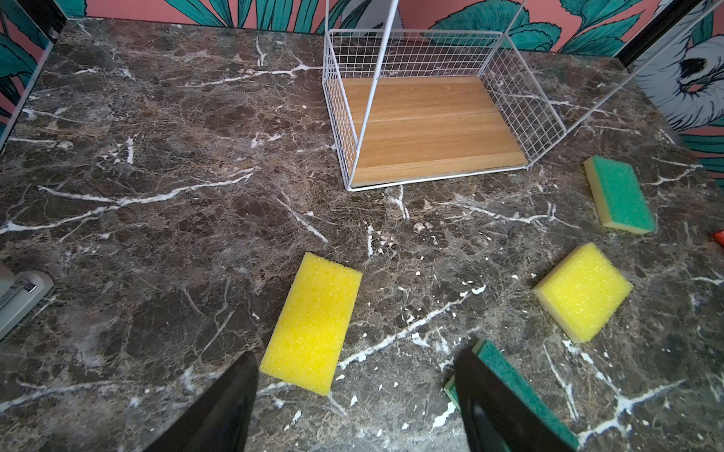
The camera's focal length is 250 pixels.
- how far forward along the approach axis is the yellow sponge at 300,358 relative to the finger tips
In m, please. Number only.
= 0.099
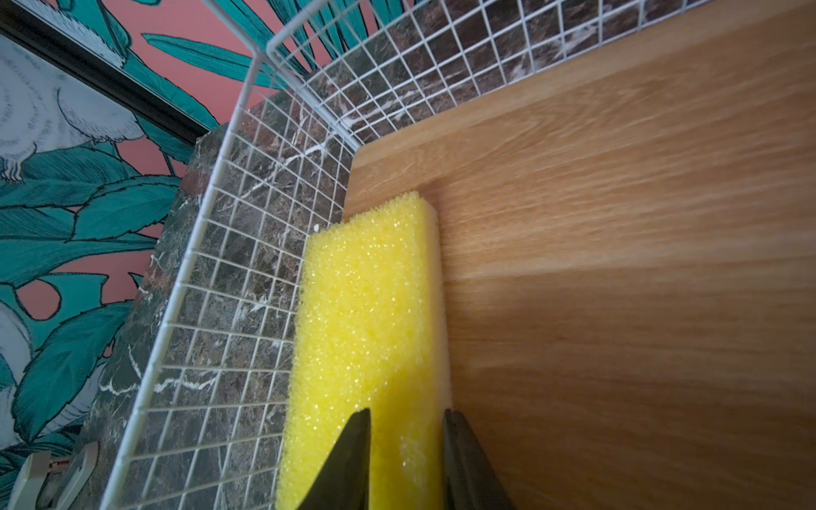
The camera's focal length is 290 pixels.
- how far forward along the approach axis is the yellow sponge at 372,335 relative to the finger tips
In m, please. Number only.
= 0.025
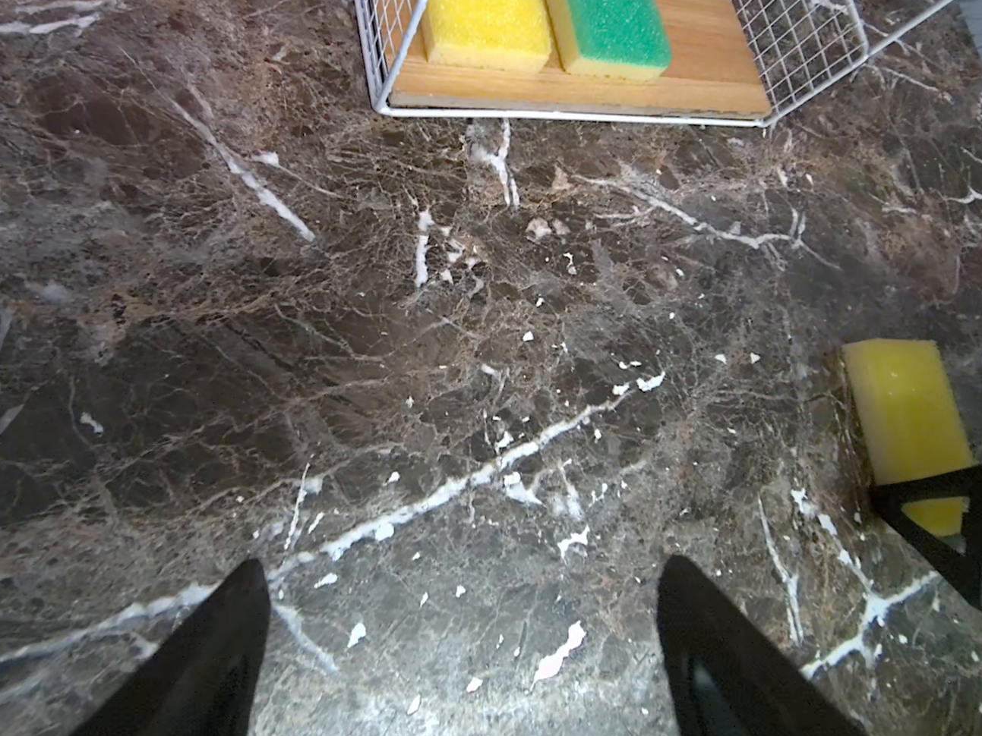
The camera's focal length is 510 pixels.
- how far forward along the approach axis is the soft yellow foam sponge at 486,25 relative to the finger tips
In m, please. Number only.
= 0.241
